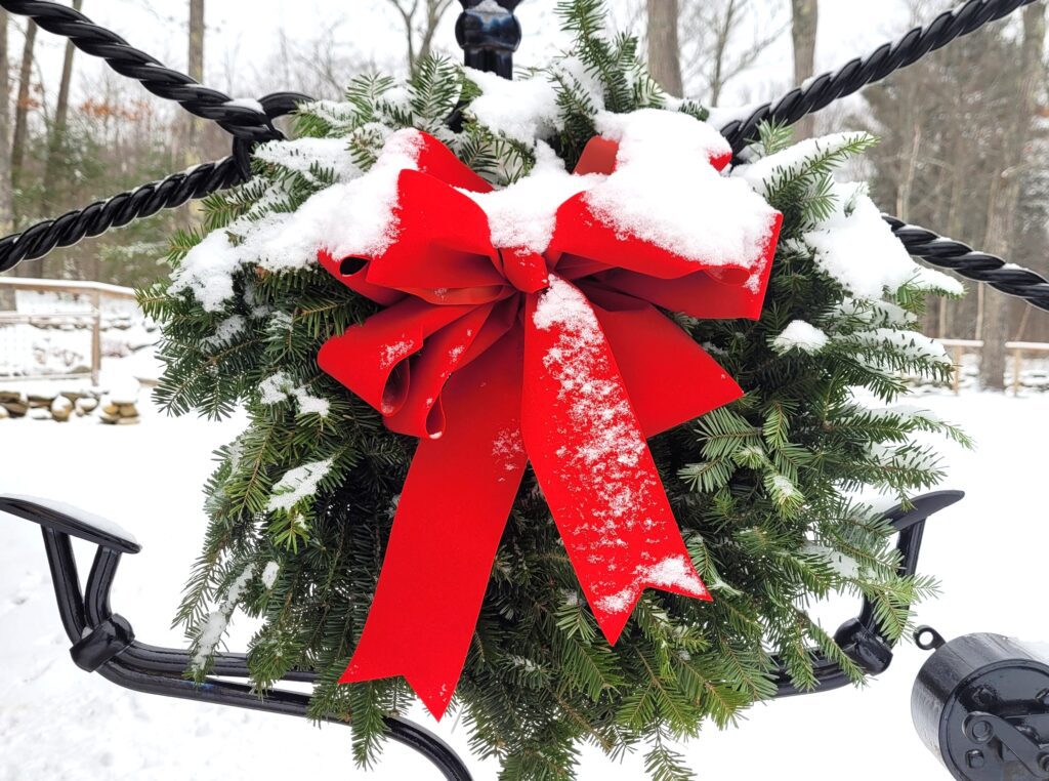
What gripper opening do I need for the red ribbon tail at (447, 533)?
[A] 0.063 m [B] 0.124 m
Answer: A
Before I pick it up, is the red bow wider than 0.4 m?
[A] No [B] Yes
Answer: A
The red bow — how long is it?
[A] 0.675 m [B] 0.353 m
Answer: B
